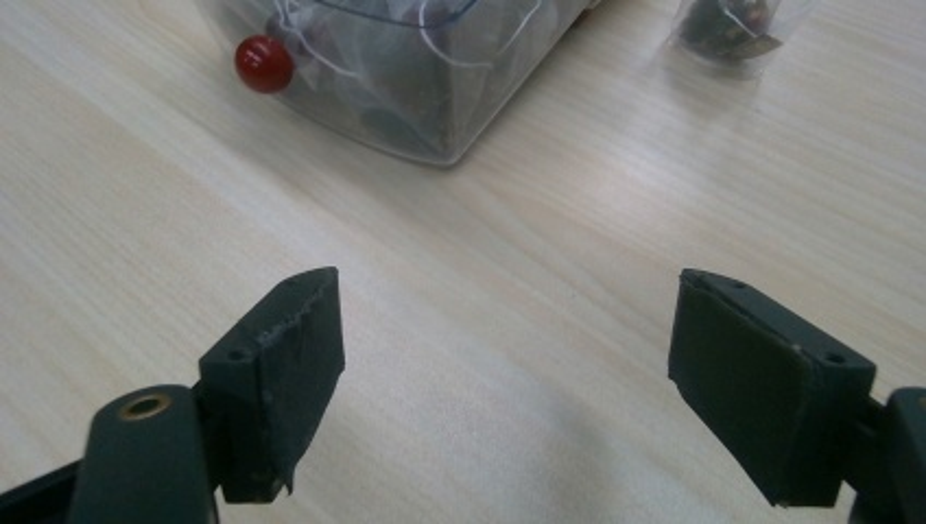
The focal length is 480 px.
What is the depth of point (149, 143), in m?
0.170
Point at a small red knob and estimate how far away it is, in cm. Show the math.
Position in the image: (265, 66)
Edge pixels: (236, 64), (293, 64)
Span in the image = 293 - 236 = 57 px
True span ≈ 1.7 cm
Distance = focal length × true span / span in the image = 480 × 1.7 / 57 = 14.3 cm
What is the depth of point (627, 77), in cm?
21.4
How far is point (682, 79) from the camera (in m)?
0.217
